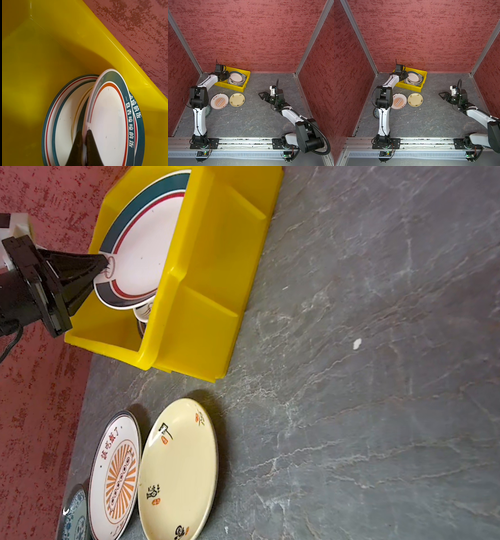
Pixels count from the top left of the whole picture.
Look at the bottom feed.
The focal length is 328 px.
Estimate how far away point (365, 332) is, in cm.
22.7
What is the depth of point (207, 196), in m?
0.277
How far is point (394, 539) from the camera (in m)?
0.185
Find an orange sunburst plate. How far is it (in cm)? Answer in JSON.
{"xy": [114, 481], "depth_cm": 49.3}
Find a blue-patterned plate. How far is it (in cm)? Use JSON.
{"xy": [75, 532], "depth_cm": 58.1}
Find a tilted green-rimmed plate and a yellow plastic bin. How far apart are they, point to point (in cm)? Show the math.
Tilted green-rimmed plate: at (143, 252), depth ≈ 40.6 cm
Yellow plastic bin: at (215, 266), depth ≈ 30.1 cm
Gap across the image ≈ 10.7 cm
Depth gap = 40.6 - 30.1 = 10.5 cm
Total distance = √(gap across the image² + depth gap²) = √(10.7² + 10.5²) = 15.0 cm
